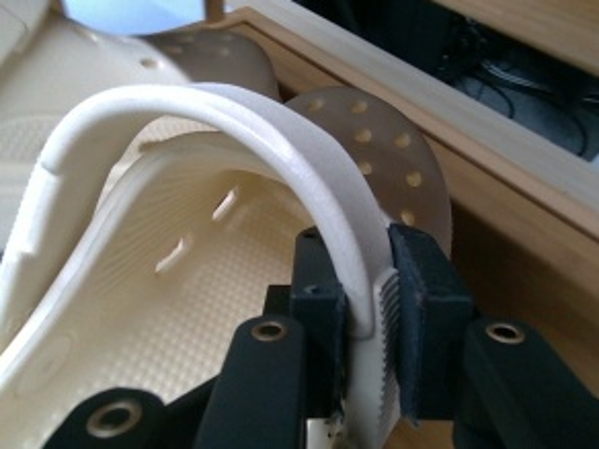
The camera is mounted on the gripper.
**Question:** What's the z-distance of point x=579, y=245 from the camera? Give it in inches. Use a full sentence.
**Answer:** Relative to the camera, point x=579, y=245 sits at a depth of 10.5 in.

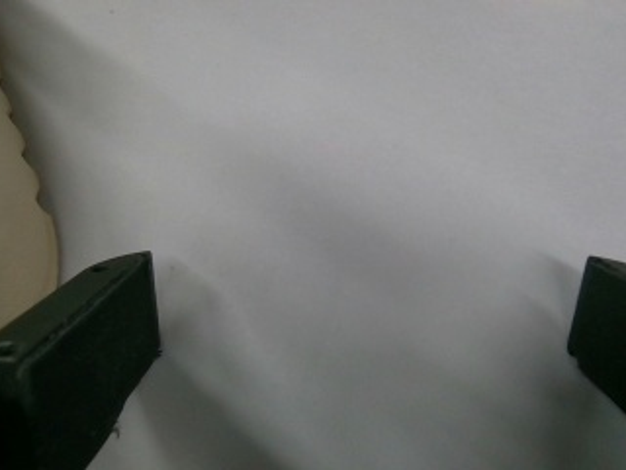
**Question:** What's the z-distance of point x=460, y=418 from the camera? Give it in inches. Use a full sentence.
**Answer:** Relative to the camera, point x=460, y=418 sits at a depth of 4.6 in.

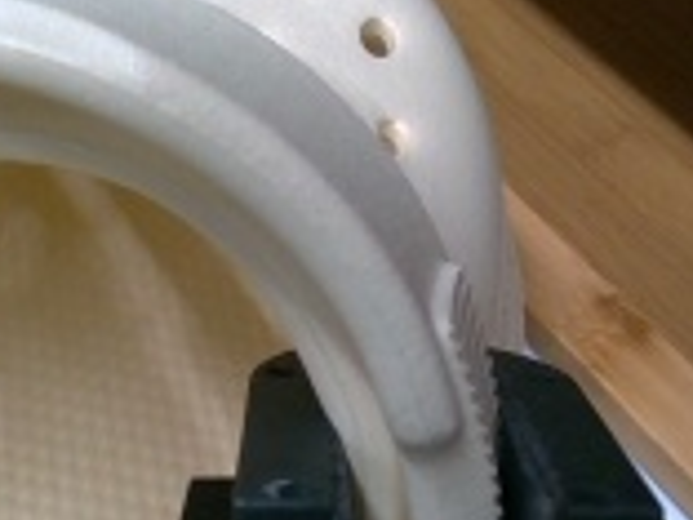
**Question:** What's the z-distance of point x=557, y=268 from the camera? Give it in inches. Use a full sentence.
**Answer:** Relative to the camera, point x=557, y=268 sits at a depth of 8.4 in.

